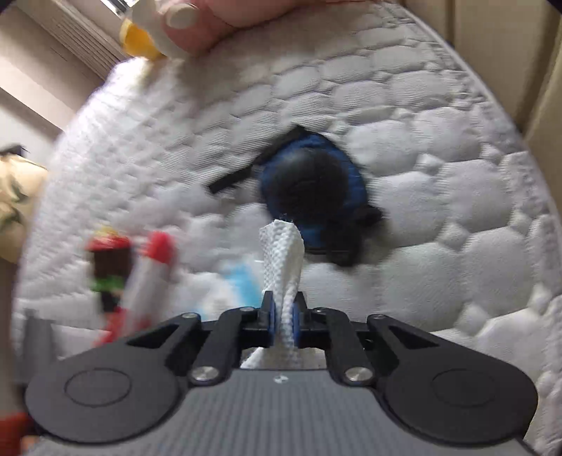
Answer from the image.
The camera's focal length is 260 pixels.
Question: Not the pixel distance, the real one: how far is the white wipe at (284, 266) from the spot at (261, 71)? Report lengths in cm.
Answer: 35.9 centimeters.

